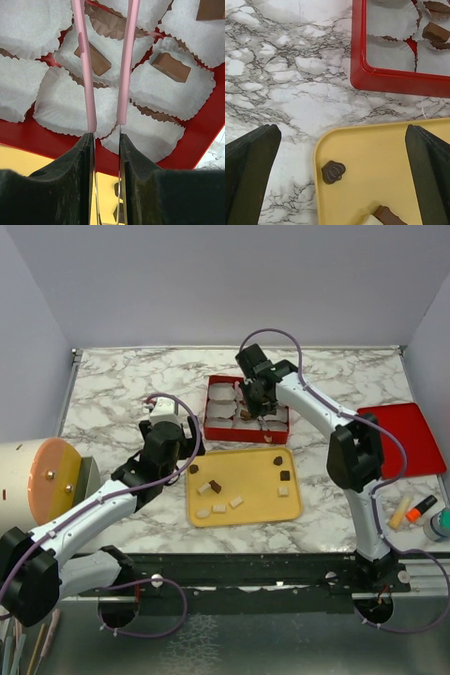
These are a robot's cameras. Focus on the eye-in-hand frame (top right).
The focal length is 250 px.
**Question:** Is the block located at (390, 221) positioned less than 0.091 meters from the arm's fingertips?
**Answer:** No.

